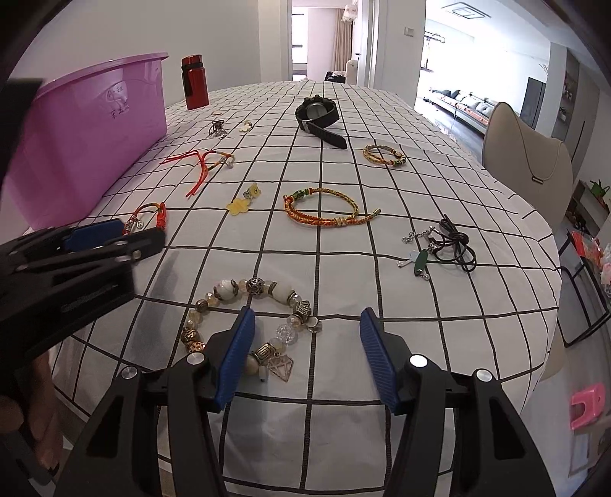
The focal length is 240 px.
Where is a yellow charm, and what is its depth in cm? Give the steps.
Pixel: (238, 206)
Endpoints: (227, 209), (250, 202)
Size in the image = sqrt((250 - 227)^2 + (209 - 202)^2) = 24 px
Actual size: about 2.1 cm
Depth = focal length * actual size / size in the image = 240 * 2.1 / 24 = 21.0 cm
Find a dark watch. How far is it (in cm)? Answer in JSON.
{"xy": [317, 112], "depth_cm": 32.4}
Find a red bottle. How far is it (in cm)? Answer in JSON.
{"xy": [194, 73], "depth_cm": 46.0}
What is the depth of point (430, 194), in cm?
21.6
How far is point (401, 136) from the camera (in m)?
0.34
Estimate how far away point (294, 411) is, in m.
0.09
